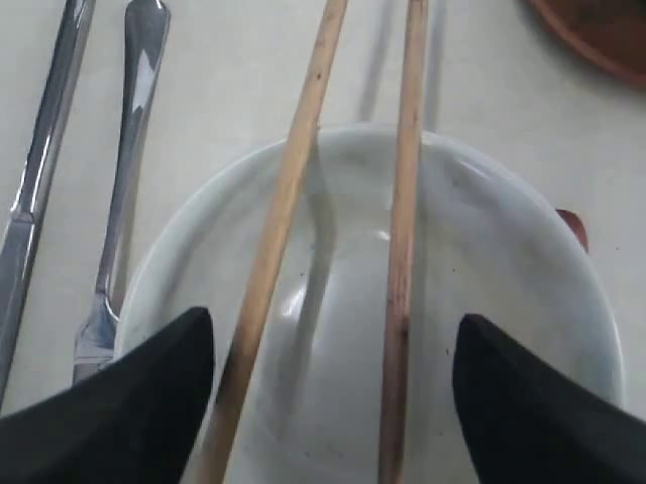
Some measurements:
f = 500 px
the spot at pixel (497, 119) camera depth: 7.7 inches
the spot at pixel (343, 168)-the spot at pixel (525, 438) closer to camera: the spot at pixel (525, 438)
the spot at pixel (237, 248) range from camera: 6.4 inches
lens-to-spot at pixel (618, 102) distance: 7.6 inches
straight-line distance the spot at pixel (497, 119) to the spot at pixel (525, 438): 5.6 inches
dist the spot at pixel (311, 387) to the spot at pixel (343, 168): 3.1 inches
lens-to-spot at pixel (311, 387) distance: 6.9 inches
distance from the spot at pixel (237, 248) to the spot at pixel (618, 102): 6.1 inches
